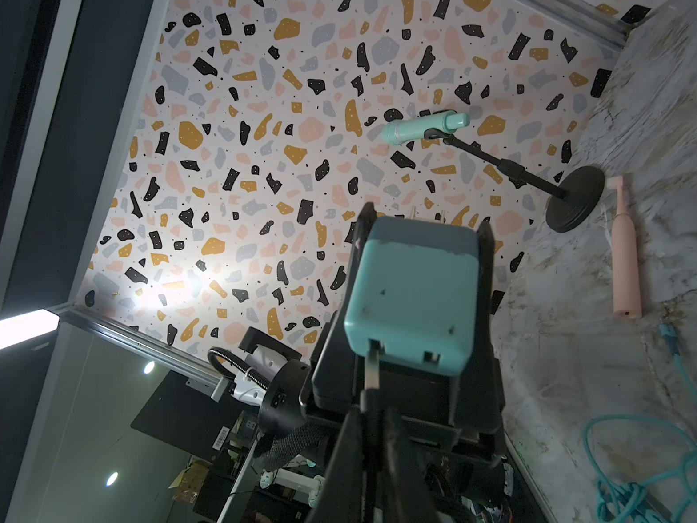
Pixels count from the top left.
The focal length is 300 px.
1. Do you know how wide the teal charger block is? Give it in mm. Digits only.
39
